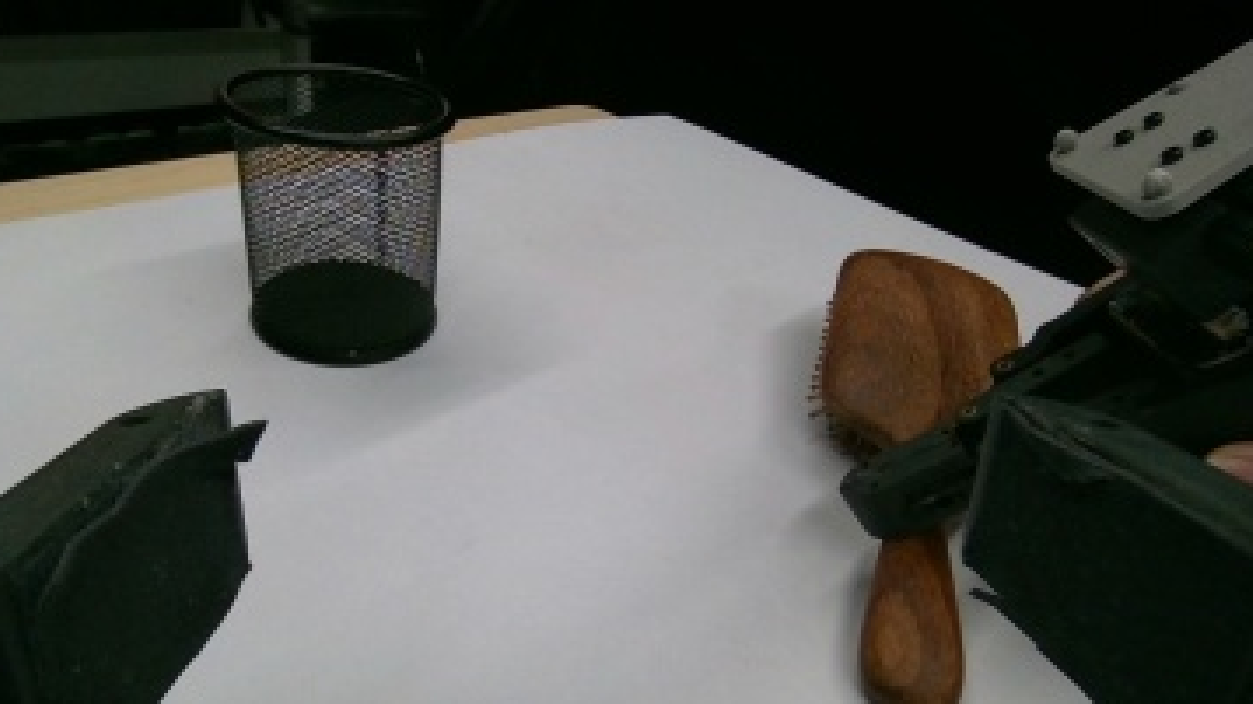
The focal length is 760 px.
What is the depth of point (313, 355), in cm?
31.9
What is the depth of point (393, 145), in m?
0.271
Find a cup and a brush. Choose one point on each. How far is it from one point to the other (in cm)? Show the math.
Cup: pixel (348, 103), depth: about 32.1 cm
Brush: pixel (925, 323), depth: about 32.6 cm
Gap across the image: about 26.4 cm
Depth gap = 32.6 - 32.1 = 0.5 cm
Total distance = sqrt(gap across the image^2 + depth gap^2) = sqrt(26.4^2 + 0.5^2) = 26.4 cm
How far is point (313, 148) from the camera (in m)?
0.263
